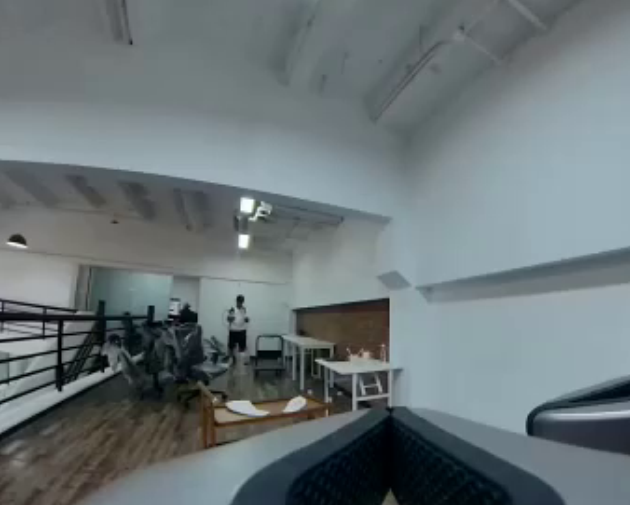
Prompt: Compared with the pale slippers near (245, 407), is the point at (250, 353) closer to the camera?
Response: no

